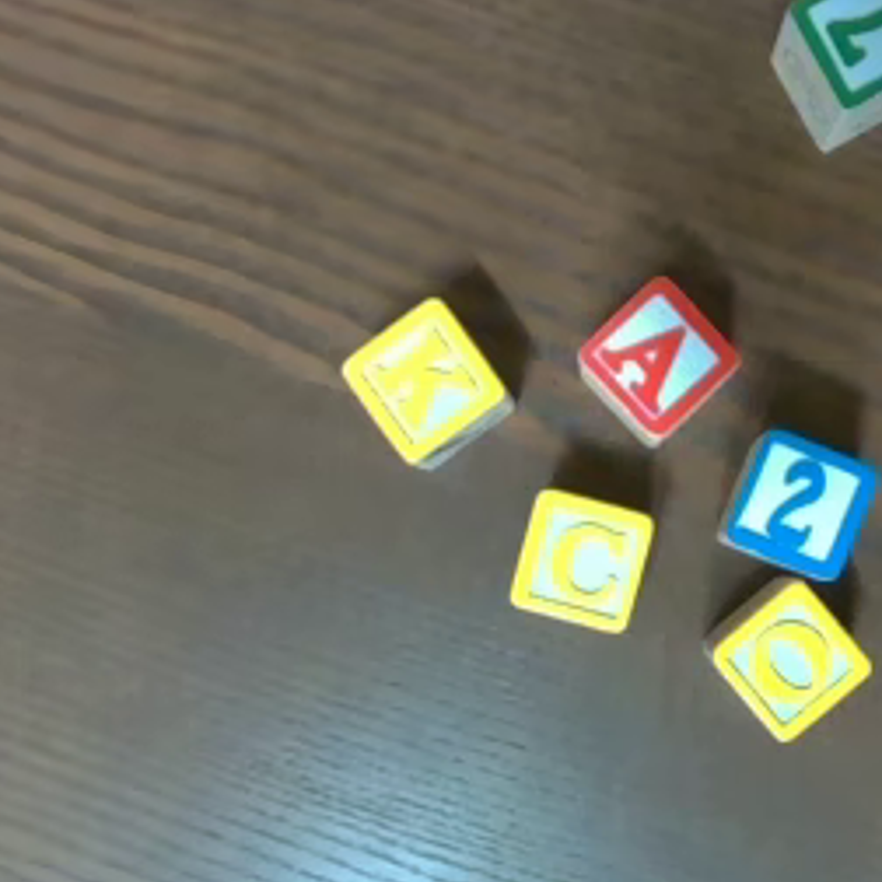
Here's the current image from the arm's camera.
Hit the yellow-faced cube at [785, 652] from its right side, as seen in the image: would it move toward the picture's middle? Answer: yes
To hold on to the yellow-faced cube at [785, 652] for as long as possible while panning, which way should the camera go, left or right? Answer: right
